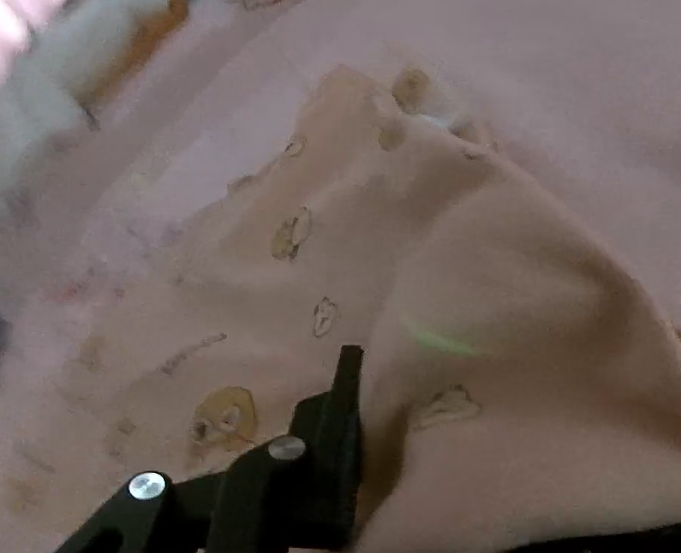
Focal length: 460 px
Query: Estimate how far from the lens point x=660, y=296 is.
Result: 0.104 m.
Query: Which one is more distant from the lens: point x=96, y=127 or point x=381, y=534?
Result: Point x=96, y=127 is further away.
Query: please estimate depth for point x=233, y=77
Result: Roughly 0.460 m from the viewpoint.
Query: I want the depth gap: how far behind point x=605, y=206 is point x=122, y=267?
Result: 0.260 m more distance.
